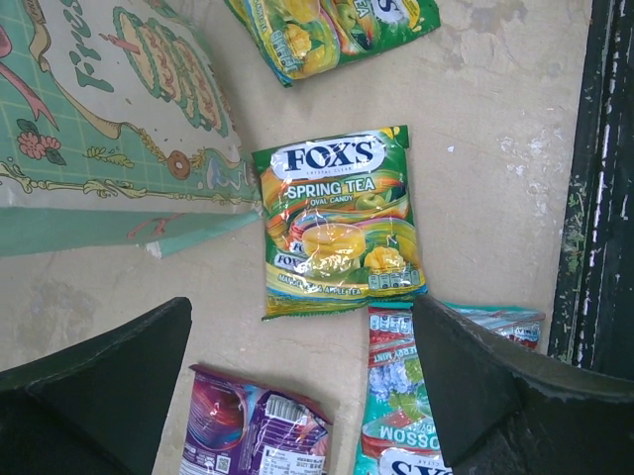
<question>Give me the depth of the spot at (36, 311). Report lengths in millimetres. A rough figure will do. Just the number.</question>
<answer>388</answer>
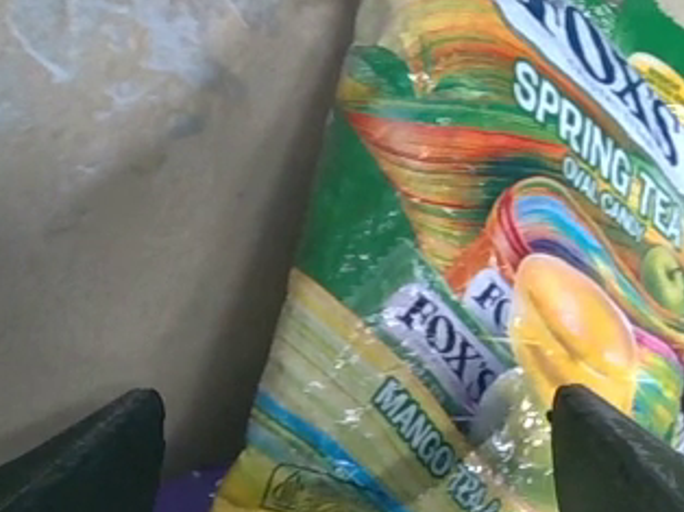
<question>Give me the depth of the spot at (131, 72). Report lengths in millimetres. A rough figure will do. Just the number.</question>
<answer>152</answer>
